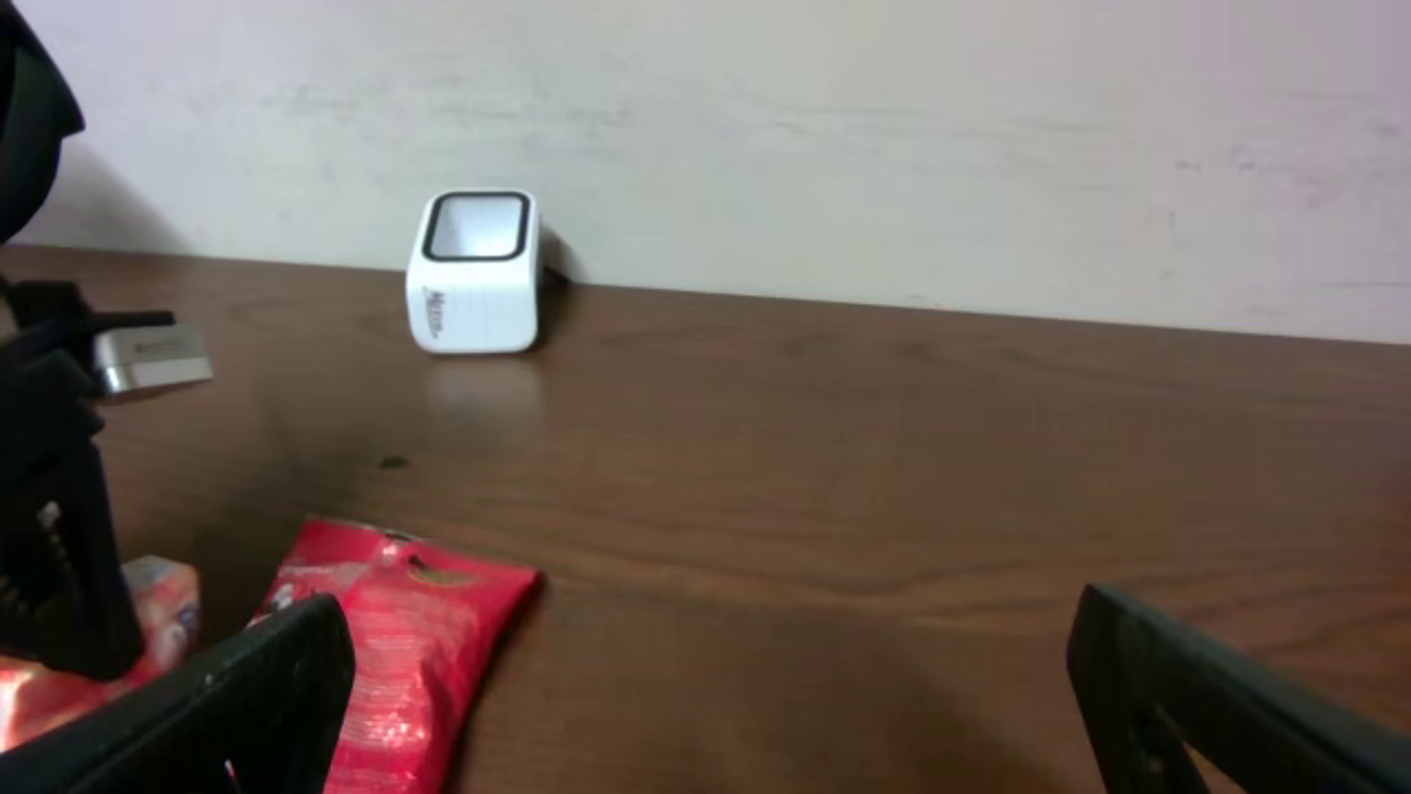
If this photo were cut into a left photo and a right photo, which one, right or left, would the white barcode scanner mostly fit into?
Left.
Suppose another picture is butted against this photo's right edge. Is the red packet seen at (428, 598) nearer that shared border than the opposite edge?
No.
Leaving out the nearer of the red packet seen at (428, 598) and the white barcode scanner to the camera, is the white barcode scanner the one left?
Yes.
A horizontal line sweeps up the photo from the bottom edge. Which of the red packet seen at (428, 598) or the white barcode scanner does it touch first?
The red packet.
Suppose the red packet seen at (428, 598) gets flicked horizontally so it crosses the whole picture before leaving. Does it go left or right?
Right.
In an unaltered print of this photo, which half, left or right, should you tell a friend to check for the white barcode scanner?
Left.
